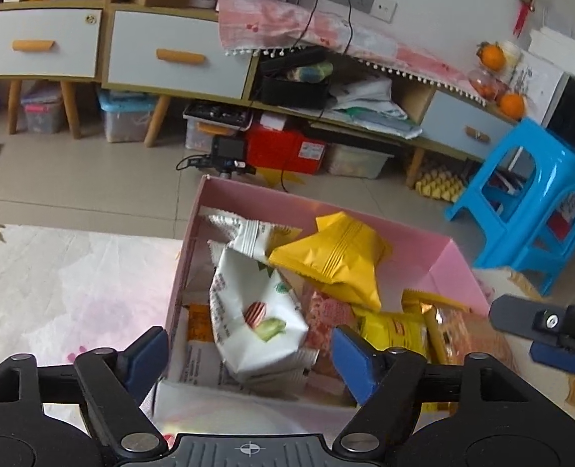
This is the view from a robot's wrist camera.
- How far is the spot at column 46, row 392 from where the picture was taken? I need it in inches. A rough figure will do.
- 3 inches.
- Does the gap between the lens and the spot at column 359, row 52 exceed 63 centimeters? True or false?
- True
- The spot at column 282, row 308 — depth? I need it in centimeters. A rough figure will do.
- 18 centimeters or so.
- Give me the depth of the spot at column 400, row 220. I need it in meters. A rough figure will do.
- It's 1.10 meters away.
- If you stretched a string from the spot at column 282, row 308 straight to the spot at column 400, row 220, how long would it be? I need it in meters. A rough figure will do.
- That's roughly 0.98 meters.
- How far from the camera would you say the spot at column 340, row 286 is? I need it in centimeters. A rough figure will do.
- It's 23 centimeters away.
